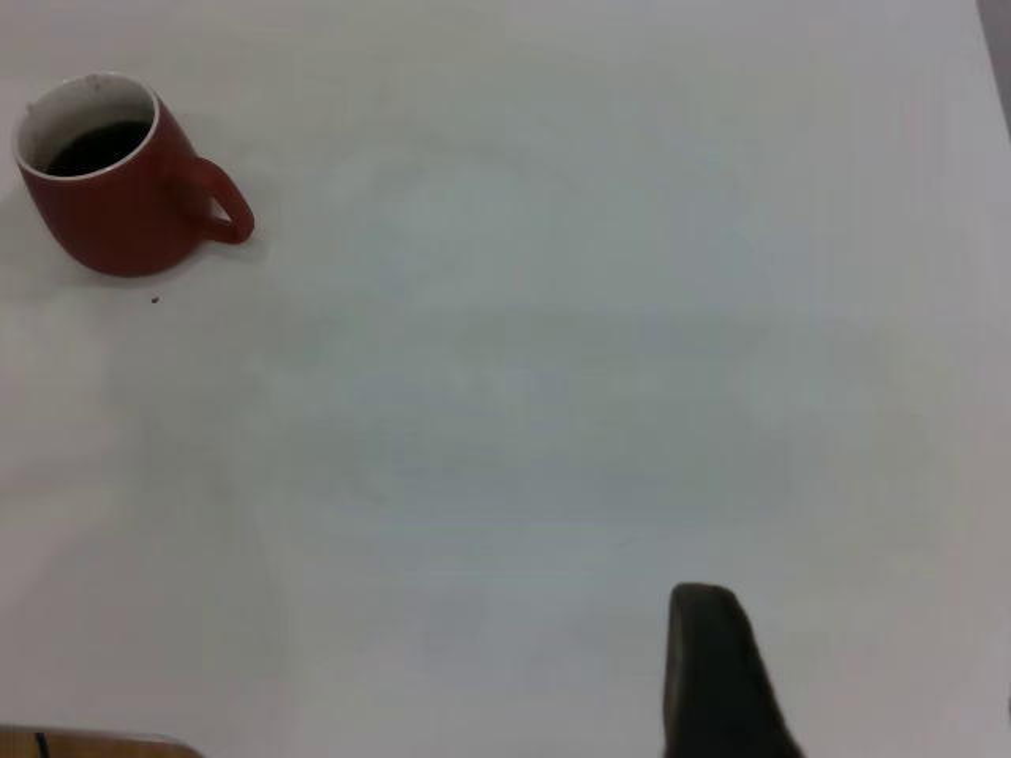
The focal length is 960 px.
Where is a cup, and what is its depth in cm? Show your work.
Location: (119, 183)
Opposite edges: (48, 225), (189, 141)
Size in the image = sqrt((189 - 48)^2 + (225 - 141)^2) = 164 px
Real size ≈ 9.3 cm
Distance from the camera = focal length * real size / size in the image = 960 * 9.3 / 164 = 54.4 cm
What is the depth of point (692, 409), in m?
0.53
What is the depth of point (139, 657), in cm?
46.8
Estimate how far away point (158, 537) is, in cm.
49.9
